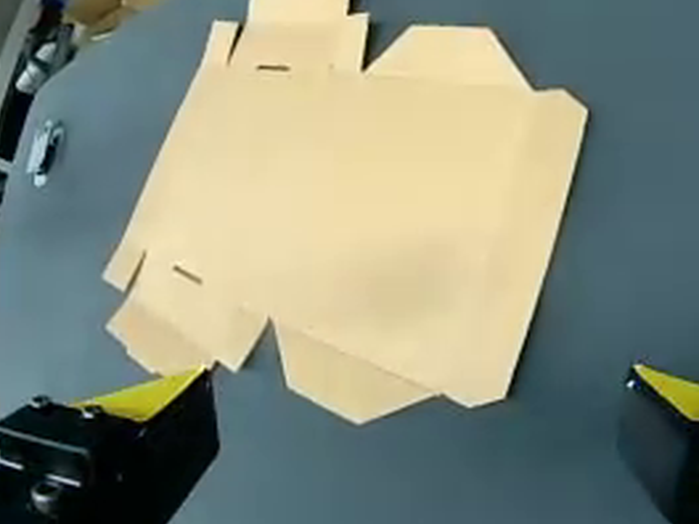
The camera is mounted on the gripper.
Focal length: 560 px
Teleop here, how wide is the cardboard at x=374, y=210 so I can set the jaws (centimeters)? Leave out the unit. 26.4
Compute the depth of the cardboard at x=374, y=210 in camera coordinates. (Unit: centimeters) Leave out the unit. 36.8
